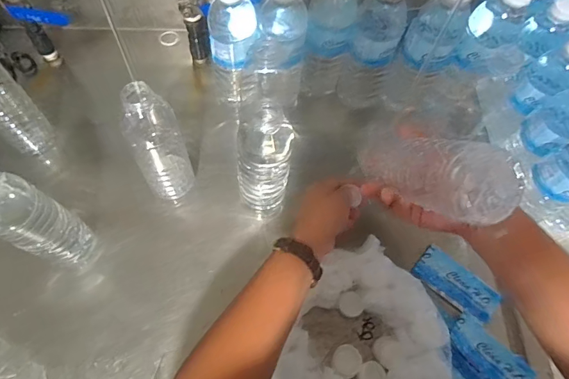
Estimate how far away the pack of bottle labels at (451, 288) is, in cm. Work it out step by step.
Opposite edges: (420, 257), (494, 312)
Real size: about 11.8 cm
Size in the image = sqrt((494 - 420)^2 + (312 - 257)^2) = 92 px
Focal length: about 400 px
Depth = focal length * real size / size in the image = 400 * 11.8 / 92 = 51.3 cm
